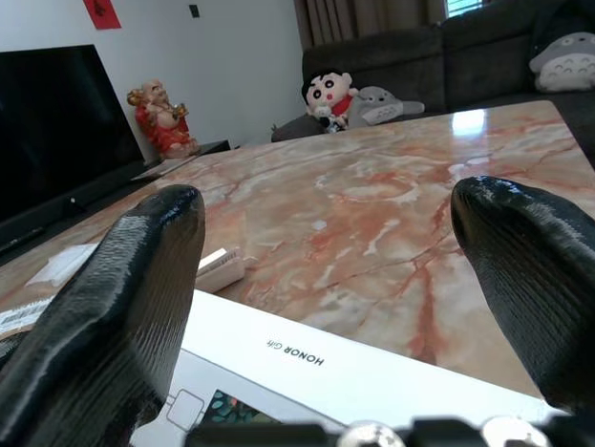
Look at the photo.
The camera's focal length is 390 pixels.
I'd like the distance from the camera to the point at 302,409. Answer: around 0.199 m
I'd like the distance from the camera to the point at 288,355. Answer: around 0.232 m
I'd like the distance from the camera to the point at 350,226. Answer: around 0.452 m
I'd like the distance from the camera to the point at 294,272. Answer: around 0.394 m
I'd like the distance from the camera to the point at 360,332. Answer: around 0.292 m
I'd like the distance from the camera to the point at 193,372. Answer: around 0.237 m
What's the distance to the point at 291,269 from the camera position? Answer: around 0.400 m
